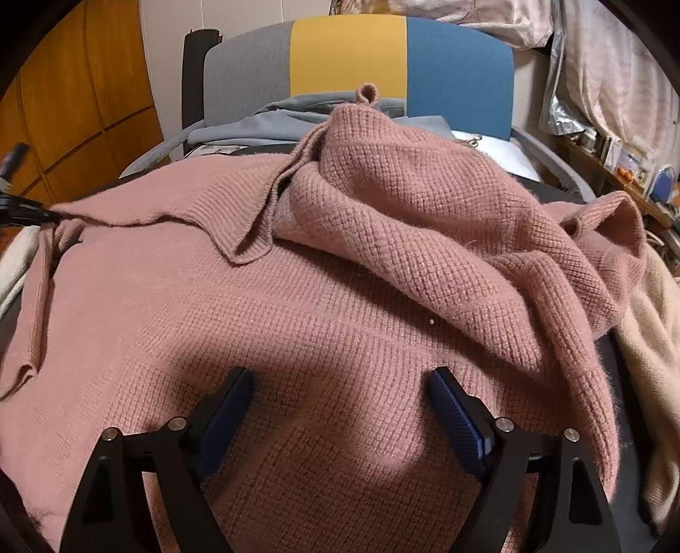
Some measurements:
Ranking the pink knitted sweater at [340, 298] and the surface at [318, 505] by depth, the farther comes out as the pink knitted sweater at [340, 298].
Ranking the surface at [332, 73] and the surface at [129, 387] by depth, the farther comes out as the surface at [332, 73].
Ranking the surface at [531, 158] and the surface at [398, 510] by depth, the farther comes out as the surface at [531, 158].
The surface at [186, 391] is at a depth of 10 centimeters.
